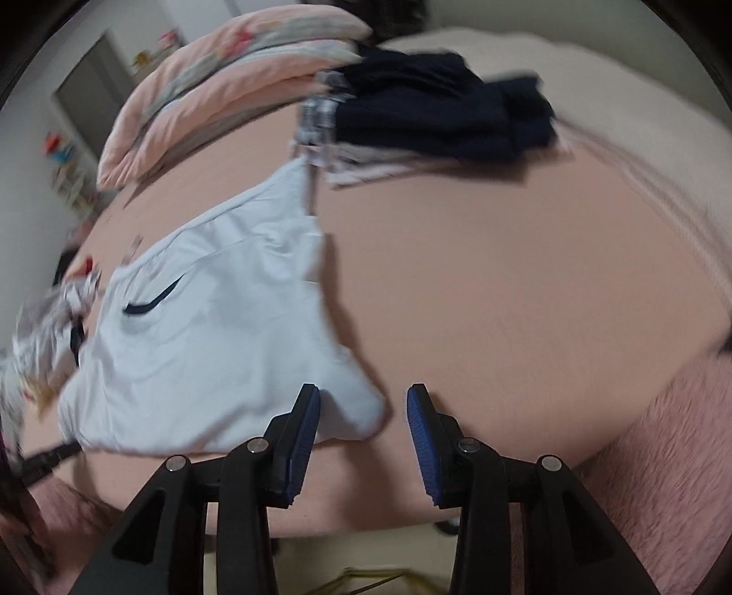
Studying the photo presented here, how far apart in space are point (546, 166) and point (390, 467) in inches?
10.12

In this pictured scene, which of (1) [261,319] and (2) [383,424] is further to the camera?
(1) [261,319]

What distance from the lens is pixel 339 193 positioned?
24.1 cm

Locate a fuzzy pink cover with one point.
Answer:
[663, 457]

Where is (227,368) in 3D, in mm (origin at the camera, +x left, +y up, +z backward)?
(89, -32, -167)

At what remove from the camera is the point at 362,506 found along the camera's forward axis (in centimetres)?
11.5

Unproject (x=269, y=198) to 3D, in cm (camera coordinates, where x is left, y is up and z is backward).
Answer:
(10.3, 12.9, -27.5)

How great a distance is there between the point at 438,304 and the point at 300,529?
146 millimetres

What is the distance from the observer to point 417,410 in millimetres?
99

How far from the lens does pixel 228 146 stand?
49.6 centimetres

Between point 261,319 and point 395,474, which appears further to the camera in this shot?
point 261,319

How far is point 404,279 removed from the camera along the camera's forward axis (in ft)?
0.565

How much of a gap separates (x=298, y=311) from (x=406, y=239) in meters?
0.087

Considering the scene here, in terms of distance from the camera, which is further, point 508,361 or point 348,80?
point 348,80

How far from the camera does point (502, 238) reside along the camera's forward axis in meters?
0.164

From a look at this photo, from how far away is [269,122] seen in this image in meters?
0.489

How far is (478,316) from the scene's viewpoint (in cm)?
14.6

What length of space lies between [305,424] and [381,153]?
8.56 inches
